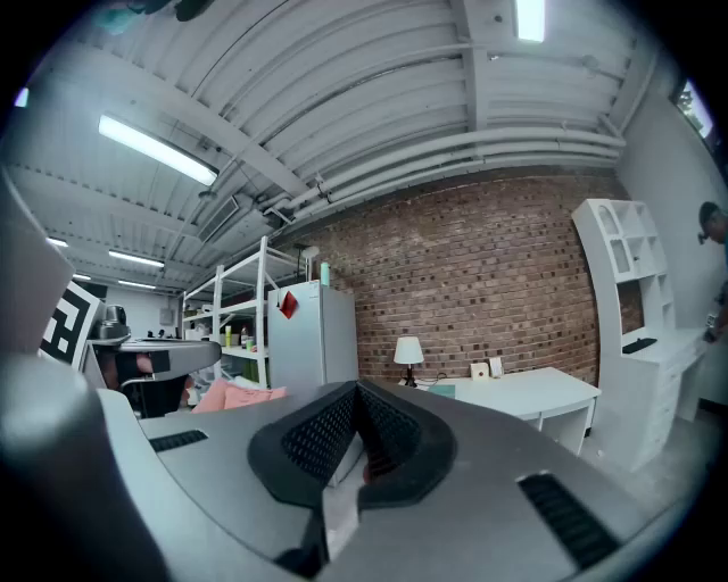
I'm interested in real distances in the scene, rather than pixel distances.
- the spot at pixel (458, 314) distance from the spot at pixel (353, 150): 5.8ft
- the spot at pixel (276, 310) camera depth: 3.8ft
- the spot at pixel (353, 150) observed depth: 4.5ft
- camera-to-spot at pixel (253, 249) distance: 7.5ft
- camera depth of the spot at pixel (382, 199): 5.2ft
